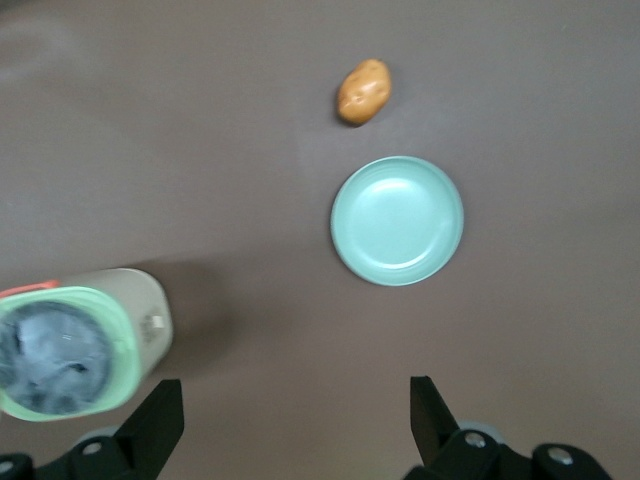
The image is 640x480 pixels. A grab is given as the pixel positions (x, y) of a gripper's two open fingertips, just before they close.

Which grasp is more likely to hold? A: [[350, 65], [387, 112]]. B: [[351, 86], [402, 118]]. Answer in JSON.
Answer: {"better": "A", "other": "finger_hits_object"}

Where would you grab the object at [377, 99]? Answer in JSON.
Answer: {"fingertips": [[342, 73], [384, 115]]}

